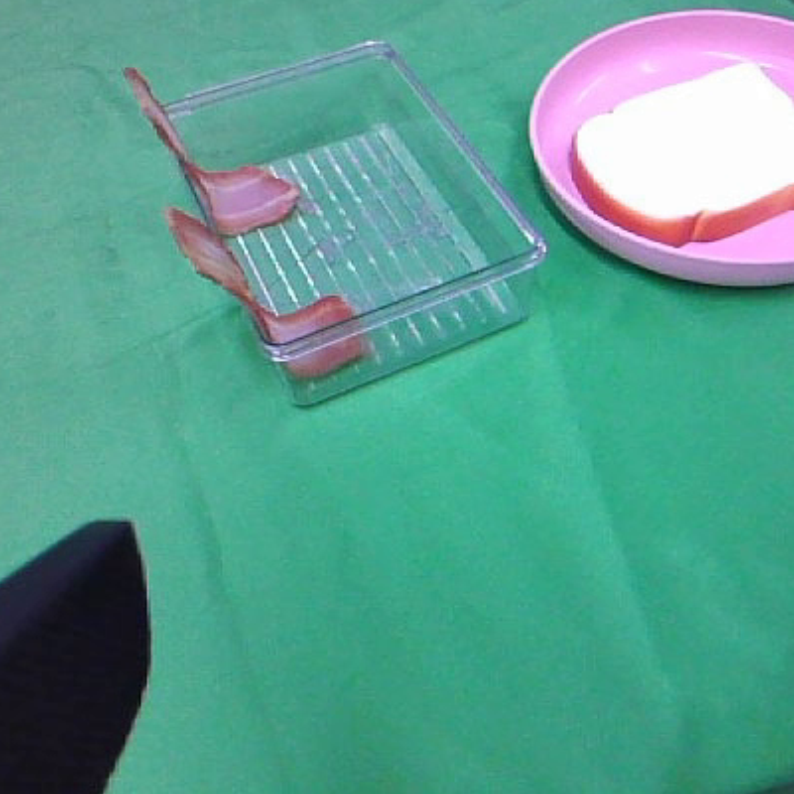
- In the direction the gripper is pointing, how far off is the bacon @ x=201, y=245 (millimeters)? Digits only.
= 281
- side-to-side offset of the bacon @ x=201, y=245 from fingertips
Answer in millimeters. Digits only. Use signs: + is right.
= -109
